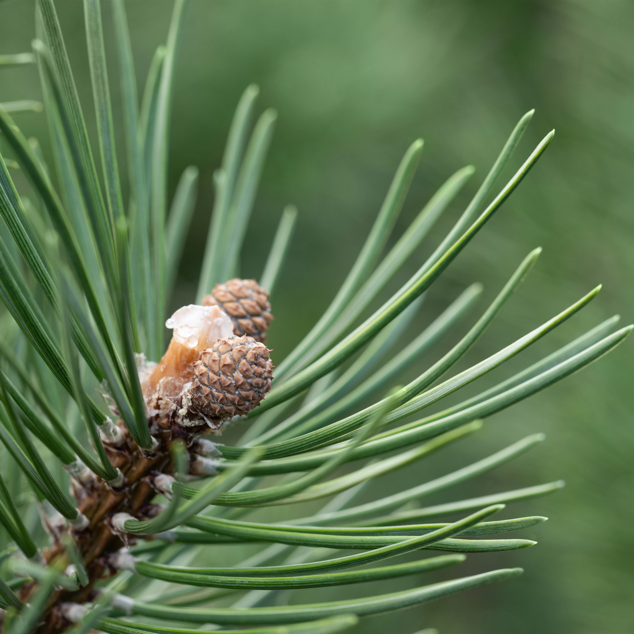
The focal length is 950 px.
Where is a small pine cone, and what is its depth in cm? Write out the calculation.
Position in the image: (231, 378)
Edge pixels: (196, 413), (263, 344)
Apparent span = √((263 − 196)² + (413 − 344)²) = 96 px
Real span ≈ 1.2 cm
Depth = focal length × real span ÷ apparent span = 950 × 1.2 ÷ 96 = 11.9 cm
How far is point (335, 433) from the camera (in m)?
0.108
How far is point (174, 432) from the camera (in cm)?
11.8
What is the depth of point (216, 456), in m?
0.121
